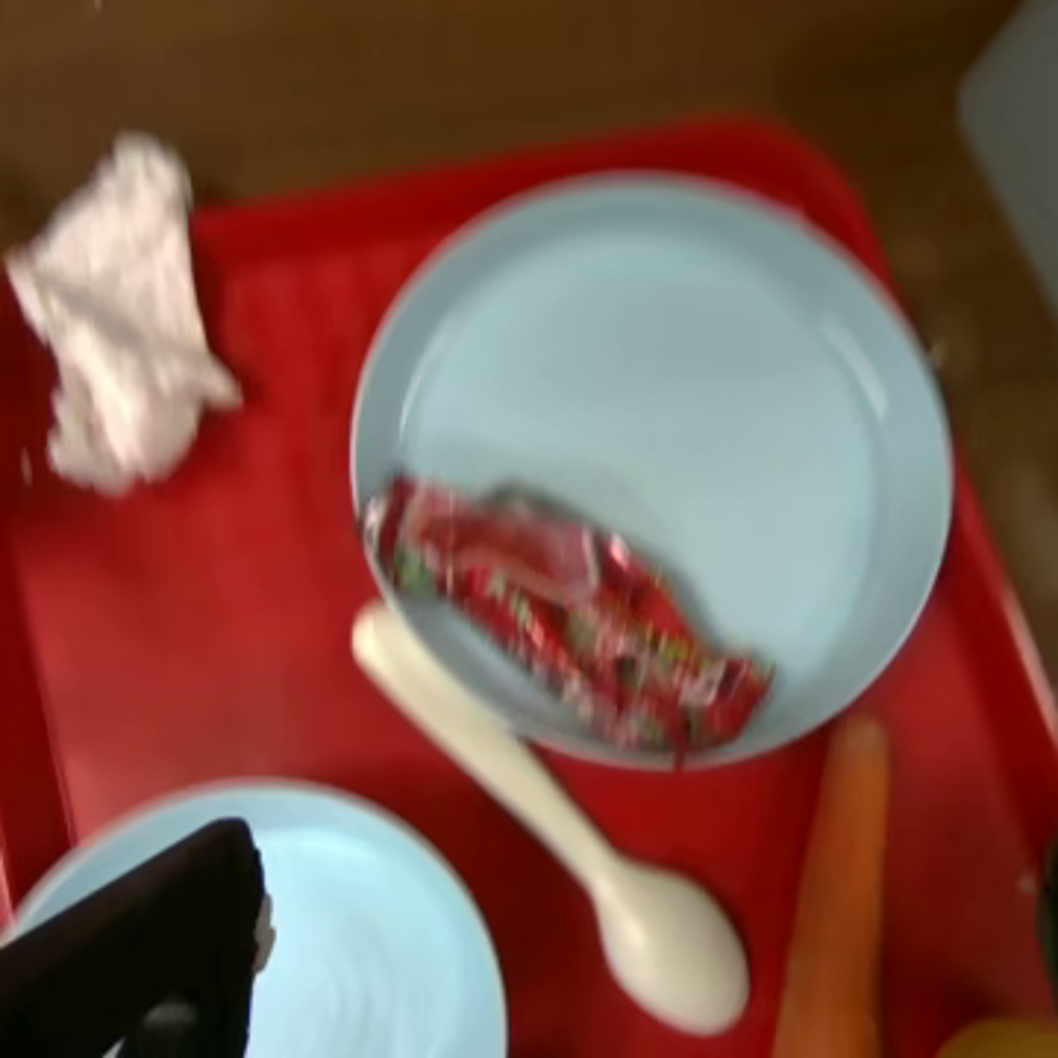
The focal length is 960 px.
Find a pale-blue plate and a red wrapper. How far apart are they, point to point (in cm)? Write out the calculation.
Pale-blue plate: pixel (686, 383), depth ≈ 31.7 cm
Red wrapper: pixel (565, 612), depth ≈ 28.6 cm
Offset across the image ≈ 8.2 cm
Depth offset = 31.7 − 28.6 = 3.1 cm
Total distance = √(offset across the image² + depth offset²) = √(8.2² + 3.1²) = 8.8 cm
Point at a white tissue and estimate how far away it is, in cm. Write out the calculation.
Pixel: (124, 310)
Edge pixels: (88, 184), (156, 476)
Apparent size = √((156 − 88)² + (476 − 184)²) = 300 px
Real size ≈ 8.9 cm
Distance from the camera = focal length × real size ÷ apparent size = 960 × 8.9 ÷ 300 = 28.5 cm
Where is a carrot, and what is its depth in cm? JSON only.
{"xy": [830, 897], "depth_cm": 27.1}
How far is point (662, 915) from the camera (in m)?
0.27
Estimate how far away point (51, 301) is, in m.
0.26
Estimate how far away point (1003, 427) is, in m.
0.34
